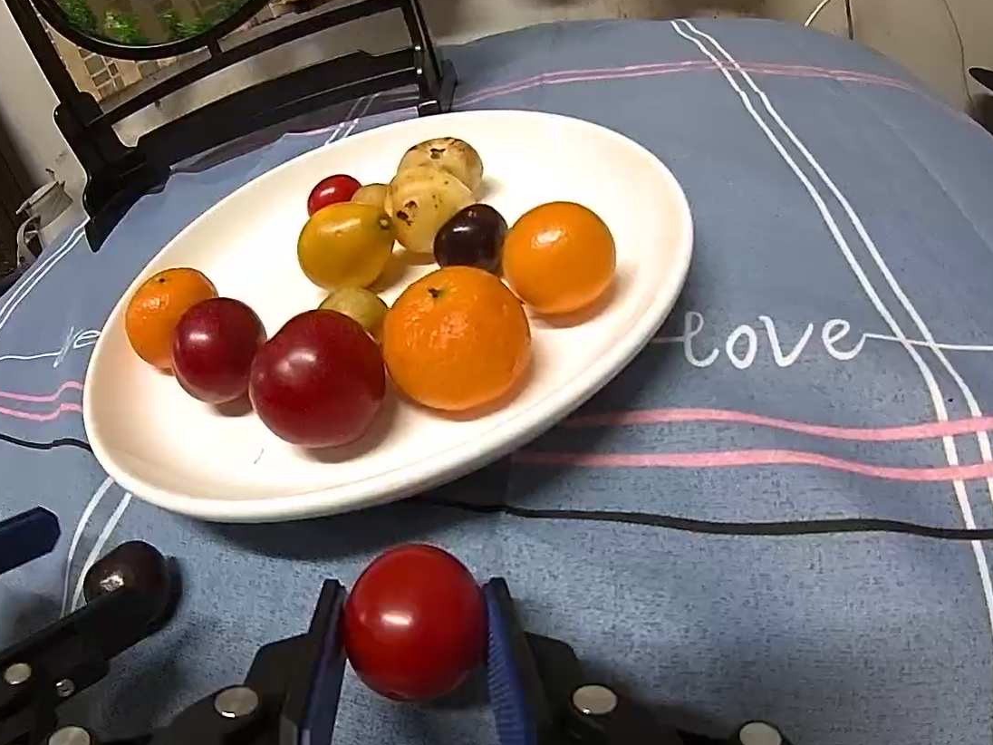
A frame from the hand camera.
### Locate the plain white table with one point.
not found

